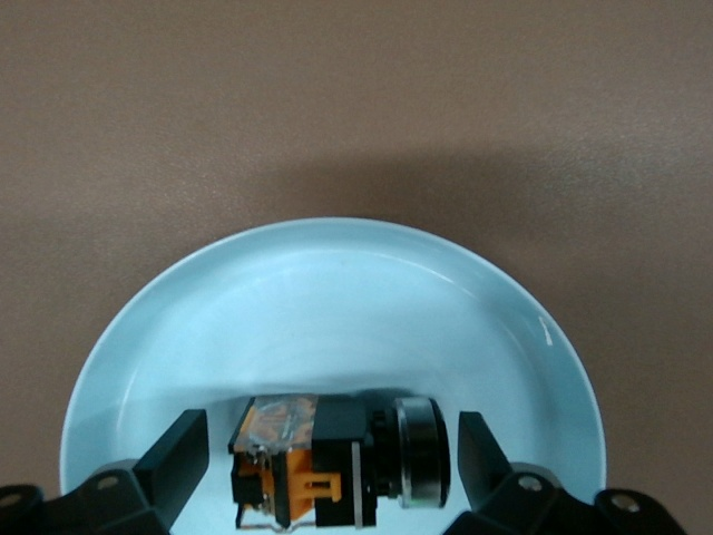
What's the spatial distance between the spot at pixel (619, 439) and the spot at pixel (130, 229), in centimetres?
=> Measured in 3D, the distance from the spot at pixel (619, 439) to the spot at pixel (130, 229) is 20.2 cm.
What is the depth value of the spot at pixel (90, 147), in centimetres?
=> The distance from the camera to the spot at pixel (90, 147) is 14.8 cm.
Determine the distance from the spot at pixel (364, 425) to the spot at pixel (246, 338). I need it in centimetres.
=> Measured in 3D, the distance from the spot at pixel (364, 425) to the spot at pixel (246, 338) is 5.1 cm.
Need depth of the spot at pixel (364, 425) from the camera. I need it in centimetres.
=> The spot at pixel (364, 425) appears at a camera distance of 13.6 cm.
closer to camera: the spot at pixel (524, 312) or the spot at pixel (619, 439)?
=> From the camera's viewpoint, the closer of the spot at pixel (524, 312) and the spot at pixel (619, 439) is the spot at pixel (524, 312).
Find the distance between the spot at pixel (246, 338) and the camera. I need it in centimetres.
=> The spot at pixel (246, 338) has a depth from the camera of 15.2 cm.
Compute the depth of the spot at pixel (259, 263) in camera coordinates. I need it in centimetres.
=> In camera coordinates, the spot at pixel (259, 263) has a depth of 14.5 cm.
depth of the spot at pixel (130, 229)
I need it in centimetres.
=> The spot at pixel (130, 229) appears at a camera distance of 15.2 cm.
